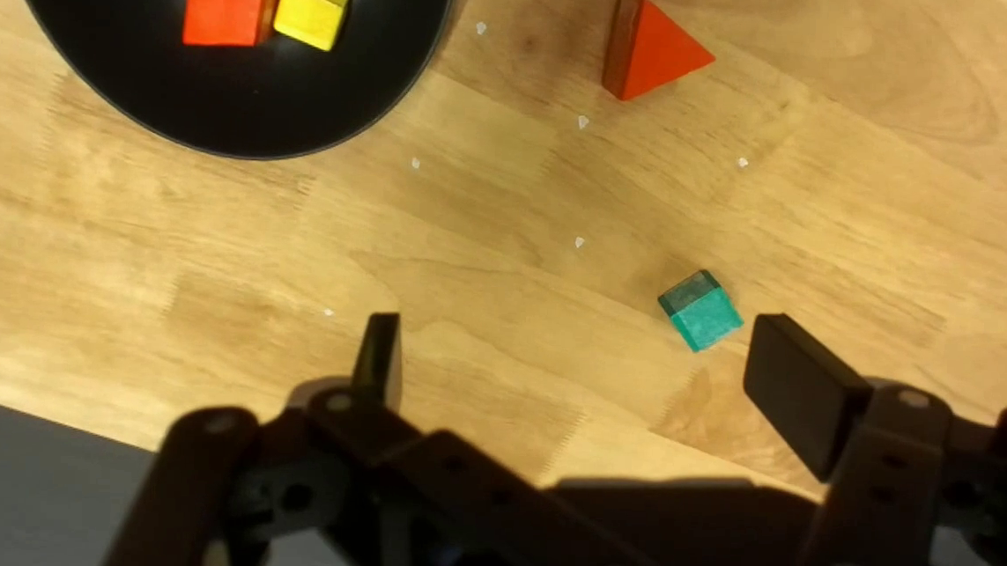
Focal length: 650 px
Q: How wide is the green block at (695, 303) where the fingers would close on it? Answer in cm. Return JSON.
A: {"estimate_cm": 3.4}
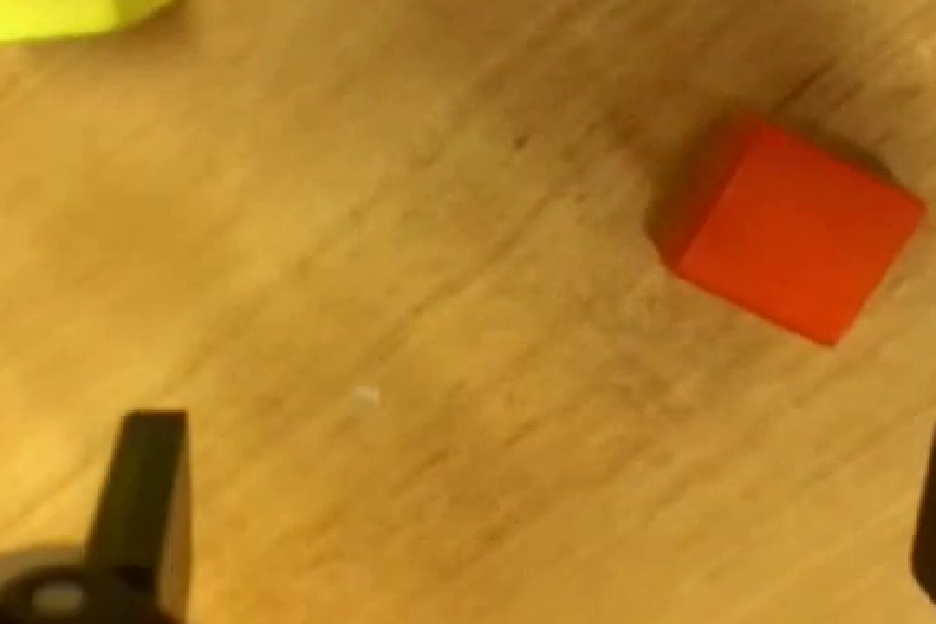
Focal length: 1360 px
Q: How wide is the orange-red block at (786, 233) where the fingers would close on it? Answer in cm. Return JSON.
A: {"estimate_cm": 3.4}
